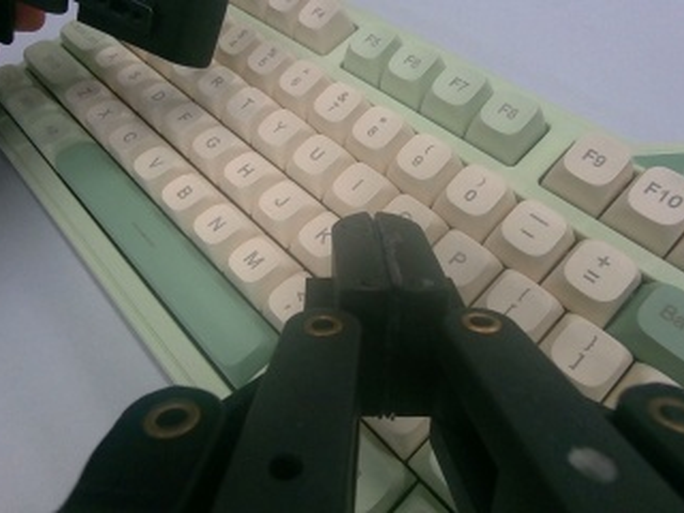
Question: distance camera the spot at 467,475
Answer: 7 cm

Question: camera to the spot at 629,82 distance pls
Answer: 19 cm

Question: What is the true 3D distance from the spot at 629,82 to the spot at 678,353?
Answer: 13 cm

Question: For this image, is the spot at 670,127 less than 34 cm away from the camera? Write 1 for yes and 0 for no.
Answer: 1

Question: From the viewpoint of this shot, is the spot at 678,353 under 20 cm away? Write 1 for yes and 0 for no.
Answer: 1

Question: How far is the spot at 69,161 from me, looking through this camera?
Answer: 17 cm

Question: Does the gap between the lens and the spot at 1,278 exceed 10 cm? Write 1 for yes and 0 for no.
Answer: 1

